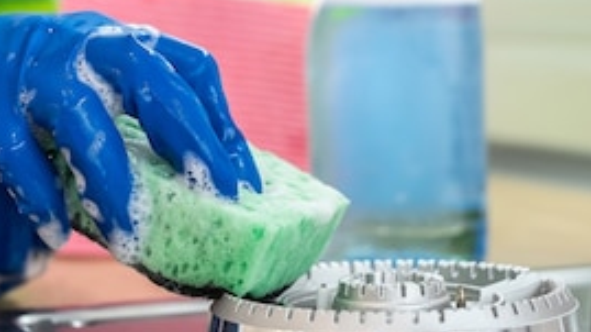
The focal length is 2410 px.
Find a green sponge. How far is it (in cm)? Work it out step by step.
Position in the image: (218, 225)
Edges: (71, 207), (330, 236)
Span in the image = √((330 − 71)² + (236 − 207)²) = 261 px
Real span ≈ 10.0 cm
Distance from the camera = focal length × real span / span in the image = 2410 × 10.0 / 261 = 92.3 cm
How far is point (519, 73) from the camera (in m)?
1.72
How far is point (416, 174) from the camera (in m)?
1.21
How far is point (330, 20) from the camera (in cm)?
121.4
